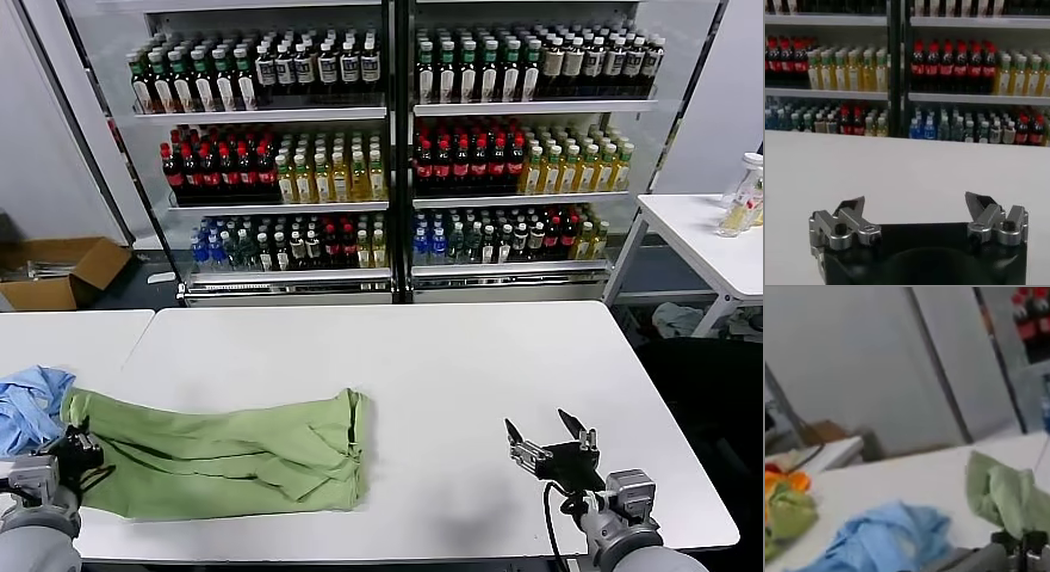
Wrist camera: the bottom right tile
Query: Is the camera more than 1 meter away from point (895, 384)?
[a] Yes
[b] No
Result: a
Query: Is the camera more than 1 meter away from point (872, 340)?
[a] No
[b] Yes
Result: b
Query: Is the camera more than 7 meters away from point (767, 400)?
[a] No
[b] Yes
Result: a
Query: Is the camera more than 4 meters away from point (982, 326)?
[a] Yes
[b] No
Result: b
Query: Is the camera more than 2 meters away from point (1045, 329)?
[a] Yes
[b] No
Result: b
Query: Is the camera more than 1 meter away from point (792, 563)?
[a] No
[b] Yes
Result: a
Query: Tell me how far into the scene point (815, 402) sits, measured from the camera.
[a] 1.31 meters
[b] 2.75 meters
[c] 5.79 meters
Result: b
